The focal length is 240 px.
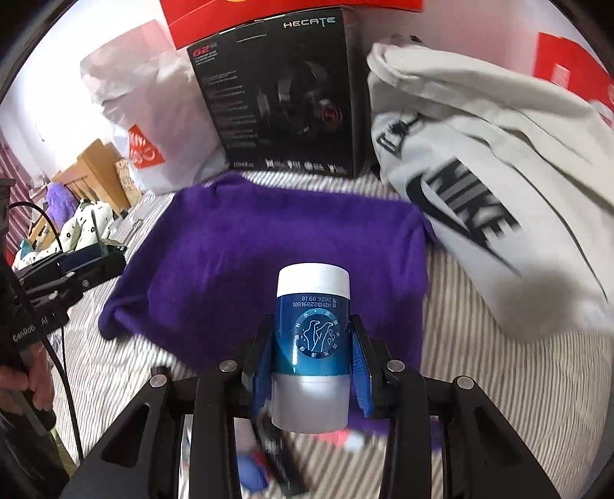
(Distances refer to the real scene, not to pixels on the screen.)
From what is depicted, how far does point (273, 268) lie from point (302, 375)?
16.8cm

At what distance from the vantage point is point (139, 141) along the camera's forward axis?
0.24 m

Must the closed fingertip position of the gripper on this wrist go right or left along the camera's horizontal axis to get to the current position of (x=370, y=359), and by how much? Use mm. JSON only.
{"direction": "right", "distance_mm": 20}

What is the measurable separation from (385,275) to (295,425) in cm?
17.1

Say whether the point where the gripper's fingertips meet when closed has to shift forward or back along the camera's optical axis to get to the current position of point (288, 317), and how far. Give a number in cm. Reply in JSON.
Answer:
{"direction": "back", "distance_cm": 3.6}

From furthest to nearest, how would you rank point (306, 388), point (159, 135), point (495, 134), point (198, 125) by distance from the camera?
point (198, 125), point (159, 135), point (495, 134), point (306, 388)

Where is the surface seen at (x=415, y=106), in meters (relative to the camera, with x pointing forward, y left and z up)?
(0.185, -0.104, 0.155)

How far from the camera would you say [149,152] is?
0.871ft

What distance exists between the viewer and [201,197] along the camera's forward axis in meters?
0.30

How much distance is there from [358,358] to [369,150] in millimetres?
295

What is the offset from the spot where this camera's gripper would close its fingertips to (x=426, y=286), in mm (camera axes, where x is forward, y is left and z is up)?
(49, -93, 15)

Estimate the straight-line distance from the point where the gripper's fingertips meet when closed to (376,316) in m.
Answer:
0.09

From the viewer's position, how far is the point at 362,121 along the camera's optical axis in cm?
25.1

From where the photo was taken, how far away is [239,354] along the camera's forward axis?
0.08 m

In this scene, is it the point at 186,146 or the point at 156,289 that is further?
the point at 186,146

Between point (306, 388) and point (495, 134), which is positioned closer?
point (306, 388)

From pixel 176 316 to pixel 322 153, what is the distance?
0.890 feet

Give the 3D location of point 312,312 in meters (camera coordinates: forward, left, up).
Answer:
(0.091, 0.000, -0.020)

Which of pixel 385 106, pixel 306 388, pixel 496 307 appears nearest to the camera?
pixel 306 388

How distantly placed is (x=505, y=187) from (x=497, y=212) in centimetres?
2.1

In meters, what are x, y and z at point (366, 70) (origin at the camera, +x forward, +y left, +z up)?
(0.198, -0.061, 0.215)

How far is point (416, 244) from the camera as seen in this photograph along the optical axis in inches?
7.93

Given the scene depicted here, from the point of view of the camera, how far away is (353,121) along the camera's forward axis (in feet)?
0.79

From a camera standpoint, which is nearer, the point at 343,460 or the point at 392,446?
the point at 392,446

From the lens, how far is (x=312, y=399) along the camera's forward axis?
0.263ft

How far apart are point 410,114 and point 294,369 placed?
9.99 inches

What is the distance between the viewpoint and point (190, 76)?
0.23 m
